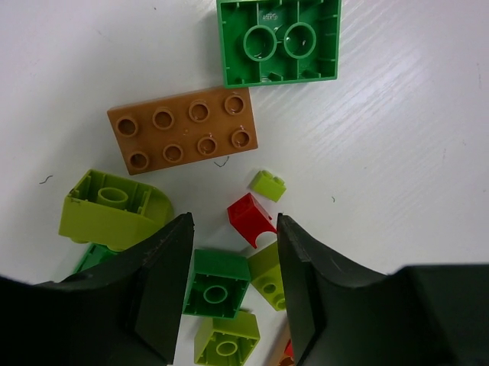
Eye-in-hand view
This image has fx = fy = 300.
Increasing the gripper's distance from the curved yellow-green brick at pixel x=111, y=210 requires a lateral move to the right.
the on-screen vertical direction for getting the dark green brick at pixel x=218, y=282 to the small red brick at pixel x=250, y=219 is up
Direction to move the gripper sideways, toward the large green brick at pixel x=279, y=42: right.
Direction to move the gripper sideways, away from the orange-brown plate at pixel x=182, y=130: right.
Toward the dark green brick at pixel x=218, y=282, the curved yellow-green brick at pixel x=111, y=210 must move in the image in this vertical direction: down.
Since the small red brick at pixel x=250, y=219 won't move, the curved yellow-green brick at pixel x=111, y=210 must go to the right in the image to meet it.
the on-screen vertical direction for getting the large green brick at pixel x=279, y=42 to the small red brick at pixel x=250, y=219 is down
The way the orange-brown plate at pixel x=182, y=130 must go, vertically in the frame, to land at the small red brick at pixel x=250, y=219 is down.
